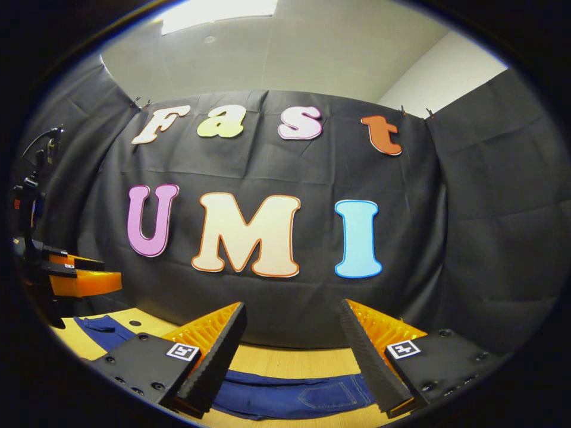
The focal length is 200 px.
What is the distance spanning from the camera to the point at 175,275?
1.888 ft

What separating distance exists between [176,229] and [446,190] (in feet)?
4.033

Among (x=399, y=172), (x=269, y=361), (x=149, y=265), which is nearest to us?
(x=269, y=361)

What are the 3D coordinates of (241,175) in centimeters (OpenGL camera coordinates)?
(-16.6, 16.4, -69.0)

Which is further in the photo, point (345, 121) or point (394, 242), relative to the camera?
point (345, 121)

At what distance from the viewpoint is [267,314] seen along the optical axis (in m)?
0.554

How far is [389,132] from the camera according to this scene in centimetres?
81.3

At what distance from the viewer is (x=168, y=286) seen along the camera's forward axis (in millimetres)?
573

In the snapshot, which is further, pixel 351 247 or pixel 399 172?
pixel 399 172

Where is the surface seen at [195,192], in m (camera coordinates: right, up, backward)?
(-0.338, 0.091, -0.655)

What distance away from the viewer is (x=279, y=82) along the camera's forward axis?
1854 mm

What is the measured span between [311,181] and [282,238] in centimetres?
26.4

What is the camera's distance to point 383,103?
1.736 meters

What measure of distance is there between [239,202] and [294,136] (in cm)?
40.3

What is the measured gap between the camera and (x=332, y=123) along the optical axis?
0.797 metres

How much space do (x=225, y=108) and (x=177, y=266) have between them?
85.1 centimetres

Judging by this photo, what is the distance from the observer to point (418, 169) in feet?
2.415
